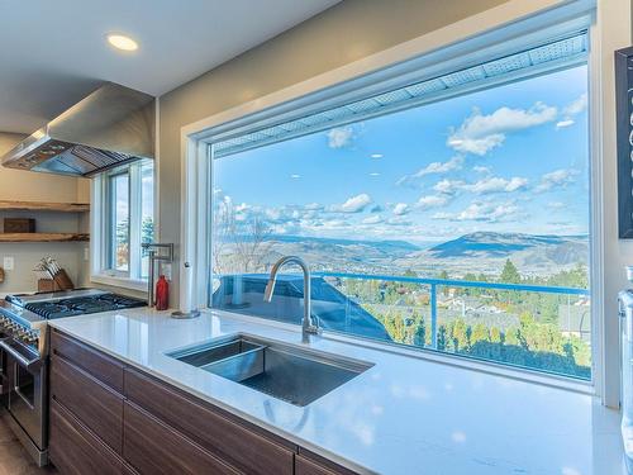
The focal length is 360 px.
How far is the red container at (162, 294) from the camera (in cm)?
232.0
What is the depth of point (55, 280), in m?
3.299
